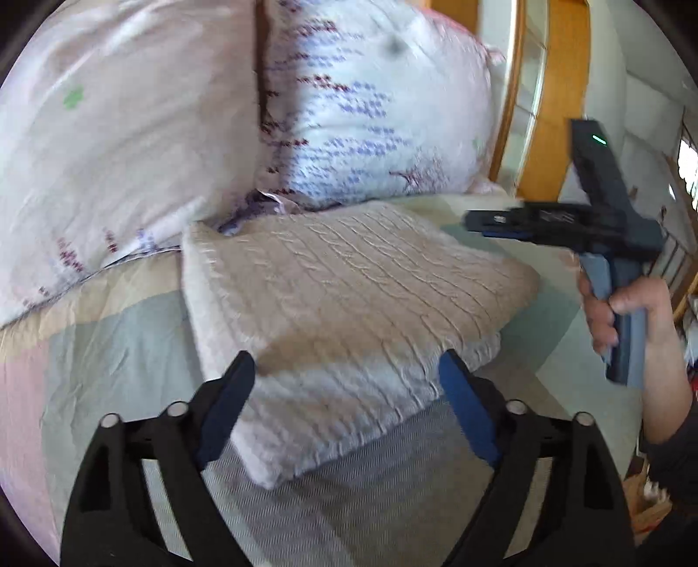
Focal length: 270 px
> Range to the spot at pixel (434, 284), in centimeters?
about 17.2 cm
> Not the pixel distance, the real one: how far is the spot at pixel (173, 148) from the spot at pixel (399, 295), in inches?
about 9.0 in
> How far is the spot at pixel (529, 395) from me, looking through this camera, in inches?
about 6.5 in
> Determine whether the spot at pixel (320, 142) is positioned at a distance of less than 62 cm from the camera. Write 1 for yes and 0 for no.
1
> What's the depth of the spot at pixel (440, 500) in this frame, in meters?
about 0.110 m
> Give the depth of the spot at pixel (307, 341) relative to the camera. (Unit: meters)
about 0.127 m
